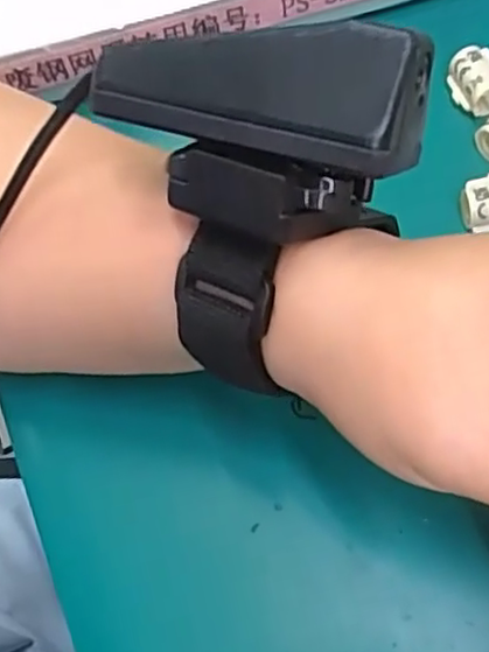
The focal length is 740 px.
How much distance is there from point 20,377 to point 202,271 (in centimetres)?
9.6

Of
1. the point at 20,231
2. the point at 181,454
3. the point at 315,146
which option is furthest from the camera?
the point at 181,454

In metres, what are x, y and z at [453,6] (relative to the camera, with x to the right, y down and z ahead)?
(0.088, -0.130, 0.320)

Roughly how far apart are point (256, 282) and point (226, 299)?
0.010m

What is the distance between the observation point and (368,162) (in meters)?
0.156

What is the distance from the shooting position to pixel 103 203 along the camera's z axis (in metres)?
0.205

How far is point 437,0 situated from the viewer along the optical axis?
31.7 centimetres

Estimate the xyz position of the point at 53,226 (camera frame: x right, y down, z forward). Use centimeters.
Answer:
(-4.8, -2.4, 20.5)

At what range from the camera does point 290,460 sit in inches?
9.08

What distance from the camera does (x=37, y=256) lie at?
0.207 m

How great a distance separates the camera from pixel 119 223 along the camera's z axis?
0.651 feet

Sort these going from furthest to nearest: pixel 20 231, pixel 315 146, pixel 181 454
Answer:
pixel 181 454, pixel 20 231, pixel 315 146

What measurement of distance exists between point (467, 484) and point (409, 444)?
15mm

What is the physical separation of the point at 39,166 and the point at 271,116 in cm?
7.3

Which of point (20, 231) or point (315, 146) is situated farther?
point (20, 231)

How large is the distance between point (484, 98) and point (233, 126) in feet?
0.502

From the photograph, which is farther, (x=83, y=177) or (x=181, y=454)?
(x=181, y=454)

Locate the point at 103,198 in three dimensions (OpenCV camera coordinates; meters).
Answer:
(-0.036, -0.031, 0.206)

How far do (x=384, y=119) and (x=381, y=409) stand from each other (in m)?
0.058

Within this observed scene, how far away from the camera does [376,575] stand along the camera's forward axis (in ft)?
0.728

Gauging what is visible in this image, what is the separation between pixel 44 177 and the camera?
0.211m

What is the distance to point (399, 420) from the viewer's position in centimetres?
14.8
